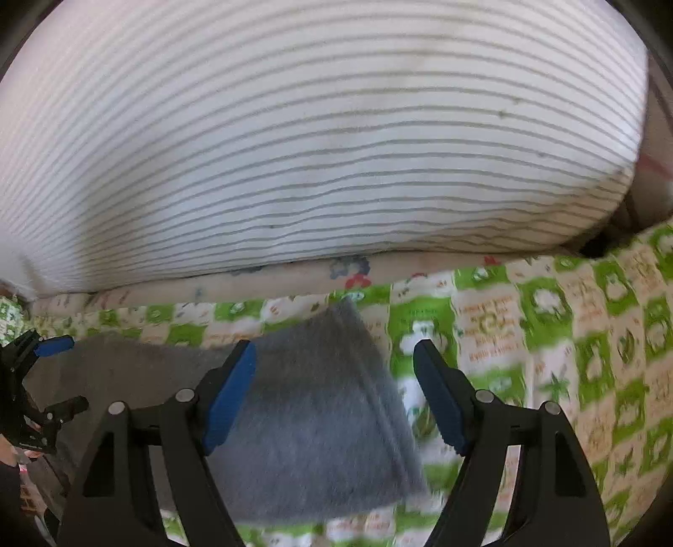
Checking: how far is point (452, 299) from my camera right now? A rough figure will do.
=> 14cm
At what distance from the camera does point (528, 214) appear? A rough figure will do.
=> 14cm
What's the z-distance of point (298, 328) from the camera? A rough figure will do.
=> 15cm
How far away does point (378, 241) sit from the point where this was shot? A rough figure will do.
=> 17cm
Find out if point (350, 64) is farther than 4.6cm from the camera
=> yes
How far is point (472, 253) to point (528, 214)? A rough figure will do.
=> 5cm
